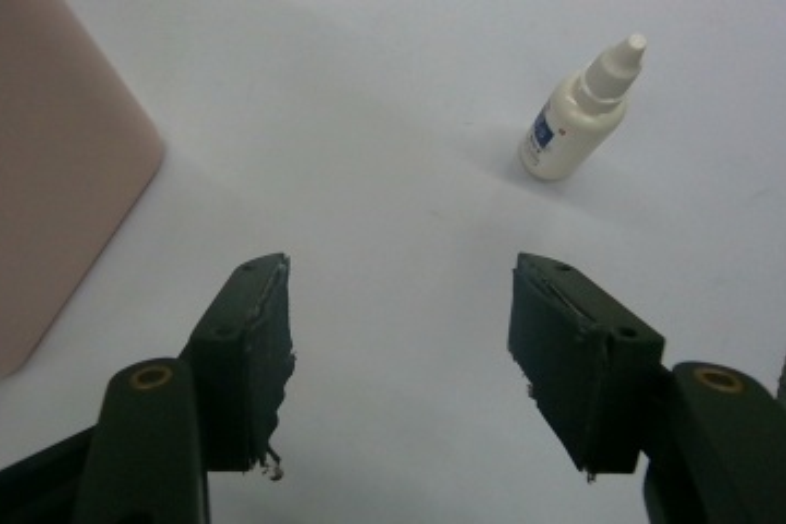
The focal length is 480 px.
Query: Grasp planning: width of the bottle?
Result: Approximately 2.9 centimeters
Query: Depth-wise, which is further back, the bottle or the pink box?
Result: The bottle
